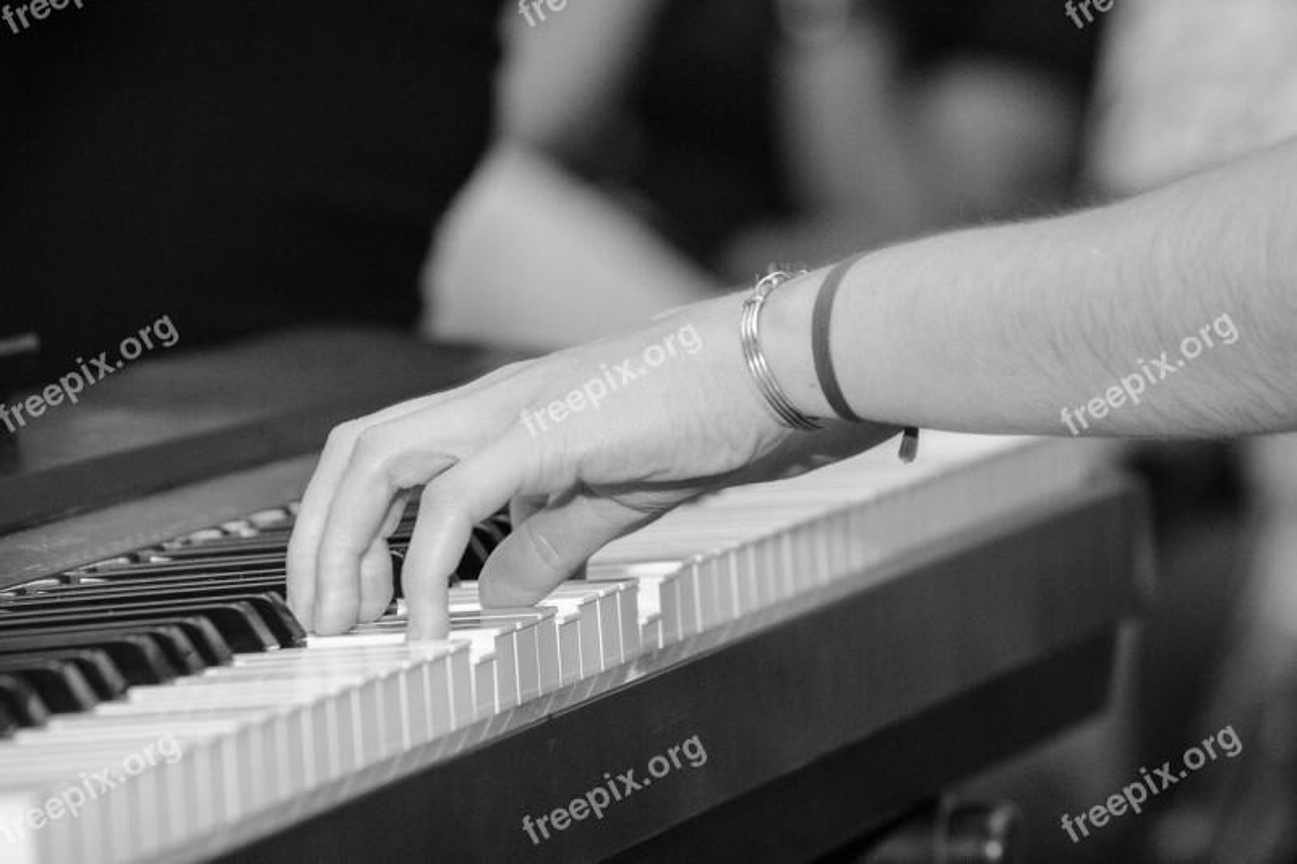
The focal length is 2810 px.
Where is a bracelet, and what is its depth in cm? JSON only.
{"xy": [827, 357], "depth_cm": 99.0}
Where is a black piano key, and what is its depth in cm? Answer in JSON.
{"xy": [200, 566], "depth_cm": 102.4}
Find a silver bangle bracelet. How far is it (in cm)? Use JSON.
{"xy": [759, 359], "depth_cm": 100.0}
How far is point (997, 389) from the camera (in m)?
0.968
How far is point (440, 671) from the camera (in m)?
0.923
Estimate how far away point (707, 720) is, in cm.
102.5
